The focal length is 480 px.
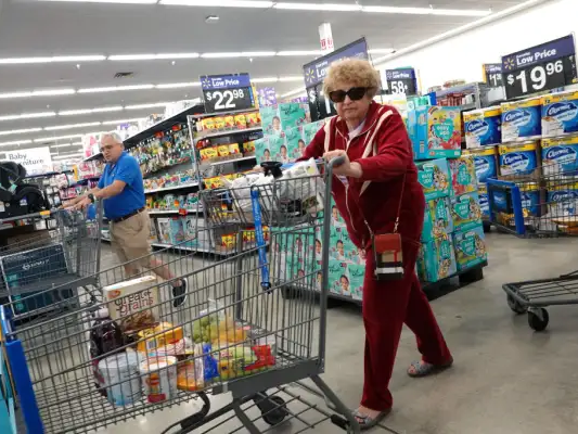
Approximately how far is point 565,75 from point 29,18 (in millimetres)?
8676

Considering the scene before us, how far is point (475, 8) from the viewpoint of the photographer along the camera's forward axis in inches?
537

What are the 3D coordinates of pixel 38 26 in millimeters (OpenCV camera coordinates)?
(-4825, -3666, 9103)

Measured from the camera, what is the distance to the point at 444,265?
388 centimetres

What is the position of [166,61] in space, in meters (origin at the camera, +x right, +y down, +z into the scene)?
(-3.47, -4.41, 13.48)

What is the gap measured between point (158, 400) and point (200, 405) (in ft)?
4.40

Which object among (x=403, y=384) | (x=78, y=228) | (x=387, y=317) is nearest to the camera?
(x=387, y=317)

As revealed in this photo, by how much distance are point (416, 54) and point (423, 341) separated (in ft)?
57.7

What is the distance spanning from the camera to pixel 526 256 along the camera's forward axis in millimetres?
4797

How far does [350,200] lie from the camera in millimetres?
2170

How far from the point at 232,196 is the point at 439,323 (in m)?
2.21

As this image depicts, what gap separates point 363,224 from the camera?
2.19m

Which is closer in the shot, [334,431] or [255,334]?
[255,334]

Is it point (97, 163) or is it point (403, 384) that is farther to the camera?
point (97, 163)

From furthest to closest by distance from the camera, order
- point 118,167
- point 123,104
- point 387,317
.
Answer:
1. point 123,104
2. point 118,167
3. point 387,317

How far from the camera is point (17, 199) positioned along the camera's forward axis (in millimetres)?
4797

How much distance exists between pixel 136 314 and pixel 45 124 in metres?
20.7

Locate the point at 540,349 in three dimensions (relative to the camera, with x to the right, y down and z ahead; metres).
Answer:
(1.43, 0.76, 2.76)

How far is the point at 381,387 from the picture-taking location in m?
2.24

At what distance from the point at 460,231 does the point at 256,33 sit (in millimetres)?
9721

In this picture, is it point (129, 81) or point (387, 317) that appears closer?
point (387, 317)

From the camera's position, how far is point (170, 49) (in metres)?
12.4

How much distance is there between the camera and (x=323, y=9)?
439 inches
